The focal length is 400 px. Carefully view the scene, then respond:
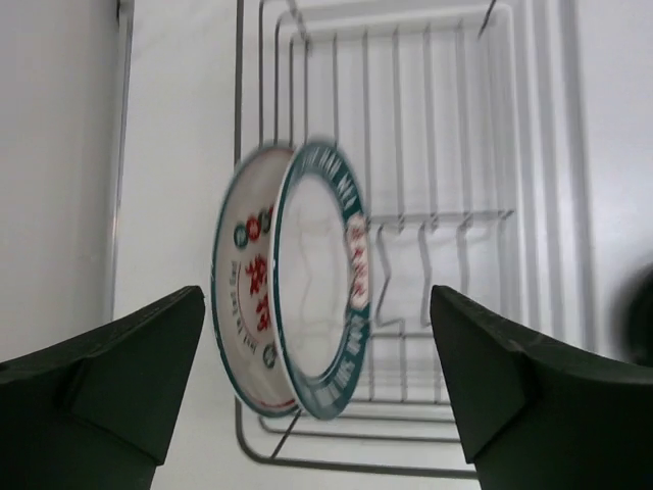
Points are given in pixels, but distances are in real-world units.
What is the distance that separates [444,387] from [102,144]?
471 mm

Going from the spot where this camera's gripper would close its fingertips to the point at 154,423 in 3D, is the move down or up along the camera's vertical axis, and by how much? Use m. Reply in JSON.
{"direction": "down", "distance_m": 0.031}

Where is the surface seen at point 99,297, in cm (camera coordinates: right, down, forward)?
(-26.9, 5.5, 46.3)

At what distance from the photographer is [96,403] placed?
83 mm

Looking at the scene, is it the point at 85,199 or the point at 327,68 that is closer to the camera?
the point at 327,68

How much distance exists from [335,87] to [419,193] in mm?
143

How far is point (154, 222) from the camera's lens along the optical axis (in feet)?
1.446

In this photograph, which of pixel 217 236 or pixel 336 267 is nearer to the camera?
pixel 217 236

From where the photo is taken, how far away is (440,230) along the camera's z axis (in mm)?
390

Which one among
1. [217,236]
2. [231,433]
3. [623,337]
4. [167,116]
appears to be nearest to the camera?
[217,236]

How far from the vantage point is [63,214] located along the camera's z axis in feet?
1.405

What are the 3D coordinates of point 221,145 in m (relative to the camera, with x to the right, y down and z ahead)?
(-0.117, -0.115, 0.434)

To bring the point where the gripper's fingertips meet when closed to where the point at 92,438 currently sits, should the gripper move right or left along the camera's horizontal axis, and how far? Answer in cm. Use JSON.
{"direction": "left", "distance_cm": 4.3}

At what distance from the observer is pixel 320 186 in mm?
316

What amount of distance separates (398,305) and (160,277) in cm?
25.7

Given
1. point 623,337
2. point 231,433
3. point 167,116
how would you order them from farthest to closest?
point 167,116 → point 231,433 → point 623,337

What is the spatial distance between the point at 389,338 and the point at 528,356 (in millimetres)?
317

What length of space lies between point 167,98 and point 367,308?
324mm

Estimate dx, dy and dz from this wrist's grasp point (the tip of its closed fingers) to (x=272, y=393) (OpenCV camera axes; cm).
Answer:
(-3.2, 8.0, 11.8)

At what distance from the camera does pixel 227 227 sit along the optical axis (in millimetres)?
243

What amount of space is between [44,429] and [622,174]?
1.482 ft

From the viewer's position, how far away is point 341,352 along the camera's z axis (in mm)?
336

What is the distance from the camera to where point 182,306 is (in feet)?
0.425

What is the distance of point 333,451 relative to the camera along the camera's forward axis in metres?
0.391

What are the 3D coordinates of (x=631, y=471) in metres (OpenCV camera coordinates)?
(0.042, 0.030, 0.055)

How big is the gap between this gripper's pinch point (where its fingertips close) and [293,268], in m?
0.241

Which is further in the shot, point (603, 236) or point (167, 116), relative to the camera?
point (167, 116)
